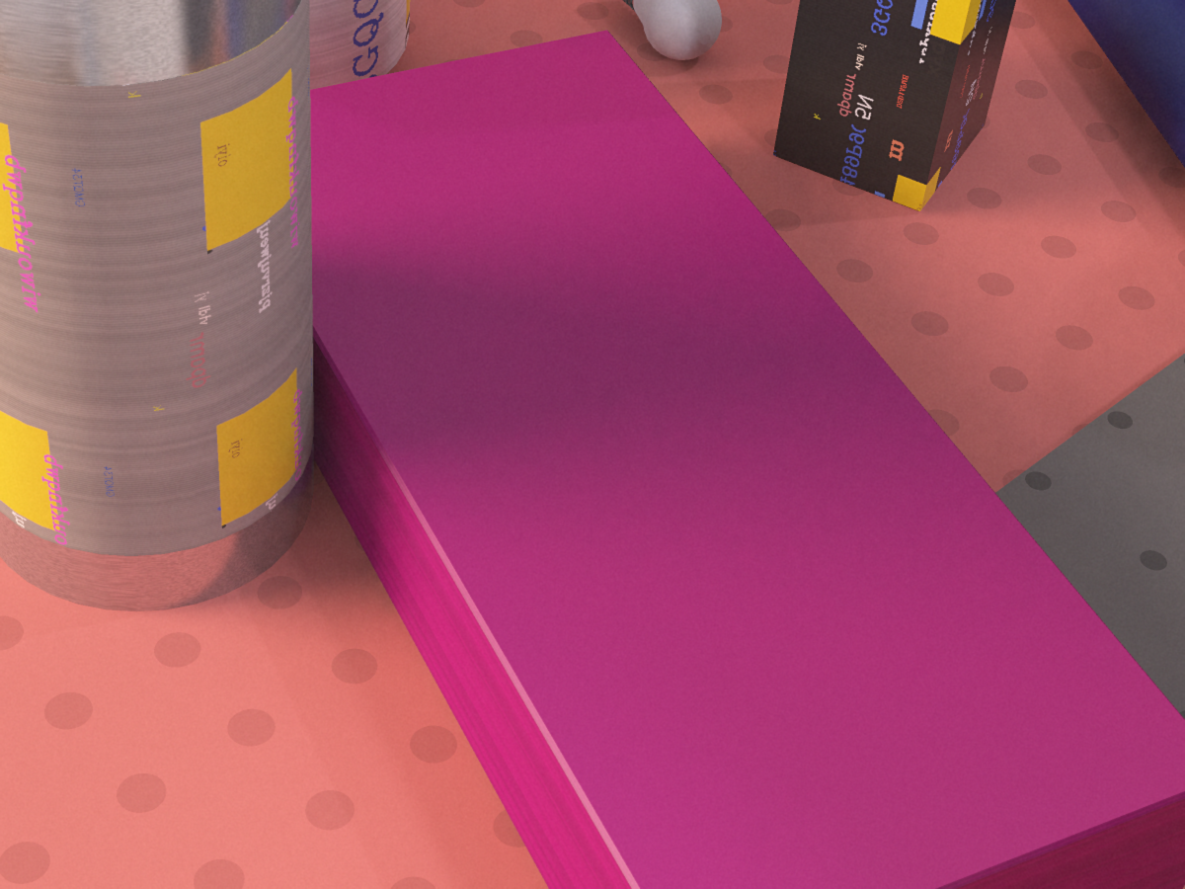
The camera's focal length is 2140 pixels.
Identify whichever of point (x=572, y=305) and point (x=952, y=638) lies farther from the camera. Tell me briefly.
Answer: Between point (x=572, y=305) and point (x=952, y=638), the greater distance from the camera belongs to point (x=572, y=305).
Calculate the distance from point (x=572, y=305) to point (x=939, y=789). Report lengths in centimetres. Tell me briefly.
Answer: The distance of point (x=572, y=305) from point (x=939, y=789) is about 12.6 cm.
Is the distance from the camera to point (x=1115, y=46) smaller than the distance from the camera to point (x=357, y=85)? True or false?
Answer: False.
